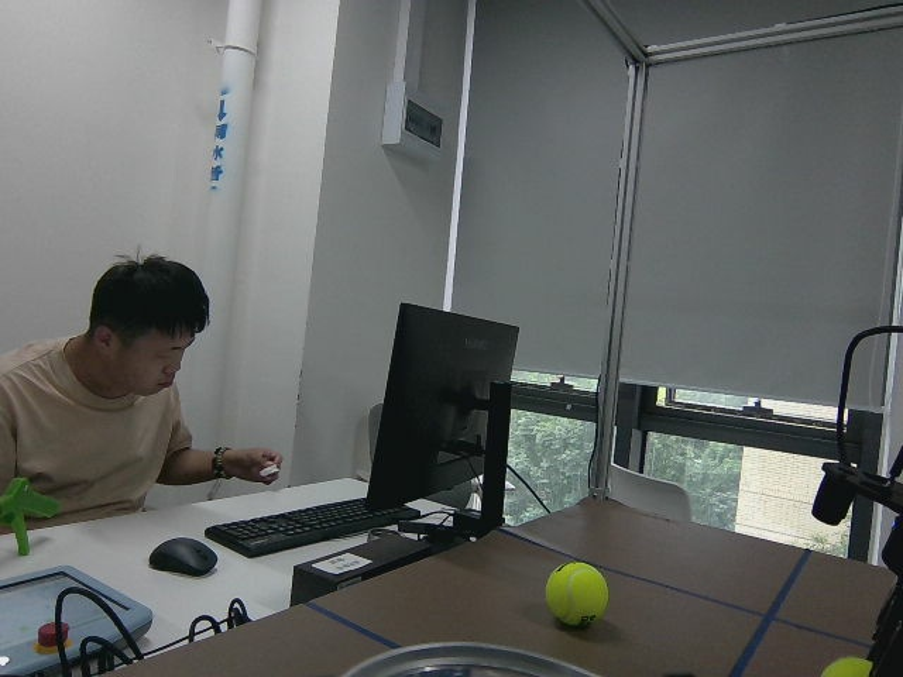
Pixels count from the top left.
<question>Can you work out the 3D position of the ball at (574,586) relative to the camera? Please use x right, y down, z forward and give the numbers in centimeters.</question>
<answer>(13.4, 26.6, 71.2)</answer>
